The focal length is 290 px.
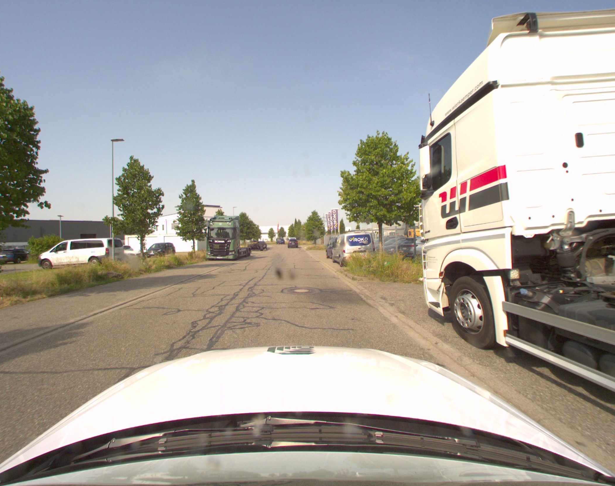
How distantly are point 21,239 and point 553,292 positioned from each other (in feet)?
337

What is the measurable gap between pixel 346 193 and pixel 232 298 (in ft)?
19.3

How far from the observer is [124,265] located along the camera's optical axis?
1302cm

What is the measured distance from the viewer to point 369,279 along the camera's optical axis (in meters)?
10.0

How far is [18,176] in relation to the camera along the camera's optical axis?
6737mm

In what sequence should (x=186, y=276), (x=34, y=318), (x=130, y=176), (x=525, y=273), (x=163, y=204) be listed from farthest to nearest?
1. (x=163, y=204)
2. (x=130, y=176)
3. (x=186, y=276)
4. (x=34, y=318)
5. (x=525, y=273)

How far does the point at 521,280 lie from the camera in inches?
136

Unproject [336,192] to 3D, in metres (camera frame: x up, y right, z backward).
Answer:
(2.10, 1.16, -12.08)

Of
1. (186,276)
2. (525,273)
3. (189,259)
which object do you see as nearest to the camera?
(525,273)

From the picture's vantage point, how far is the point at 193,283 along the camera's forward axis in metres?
10.7

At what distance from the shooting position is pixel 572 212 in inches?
131

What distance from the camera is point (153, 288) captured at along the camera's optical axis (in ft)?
31.2

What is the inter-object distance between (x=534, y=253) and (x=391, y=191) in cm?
684

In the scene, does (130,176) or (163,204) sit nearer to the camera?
(130,176)

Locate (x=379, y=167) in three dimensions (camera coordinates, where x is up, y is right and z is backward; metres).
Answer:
(2.85, 2.68, -11.09)

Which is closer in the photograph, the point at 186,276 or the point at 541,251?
the point at 541,251

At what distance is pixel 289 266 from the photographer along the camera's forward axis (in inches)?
660

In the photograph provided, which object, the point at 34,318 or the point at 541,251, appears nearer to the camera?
the point at 541,251

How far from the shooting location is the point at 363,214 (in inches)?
418

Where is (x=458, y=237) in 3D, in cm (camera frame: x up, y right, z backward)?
(7, 204, -407)

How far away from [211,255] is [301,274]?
13141 millimetres

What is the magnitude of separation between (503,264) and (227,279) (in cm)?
982

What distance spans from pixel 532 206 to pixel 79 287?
12.0m
